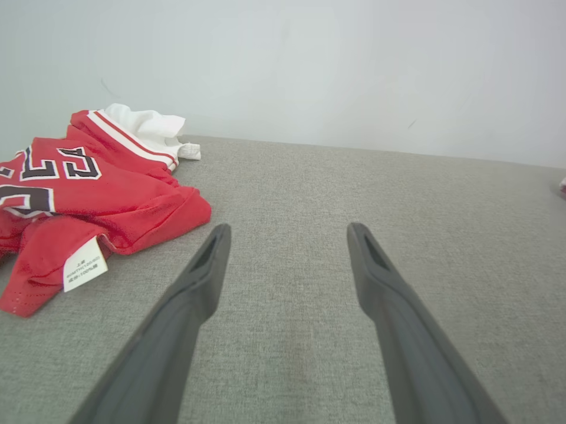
Does the white label at (x=85, y=267) appear somewhere other than left of the photo's centre? Answer: no
Which side of the garment at (x=85, y=186) do I nudge, right or left, so it ends up closer to the middle of the image? Answer: left
